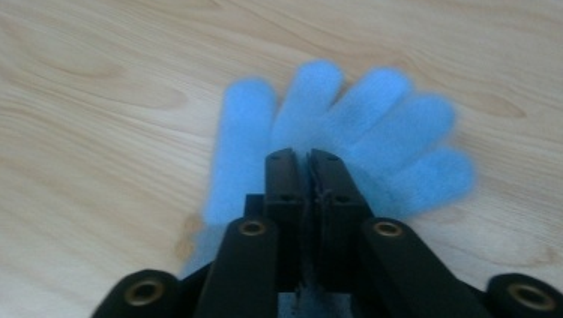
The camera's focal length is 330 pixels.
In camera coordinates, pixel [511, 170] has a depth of 14 centimeters.
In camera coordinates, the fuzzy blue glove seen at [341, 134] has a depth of 14 centimeters.
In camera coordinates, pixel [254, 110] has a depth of 14 centimeters.
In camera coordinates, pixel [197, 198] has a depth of 14 centimeters.
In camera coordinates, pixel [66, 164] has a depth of 15 centimeters.
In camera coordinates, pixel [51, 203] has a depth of 14 centimeters.
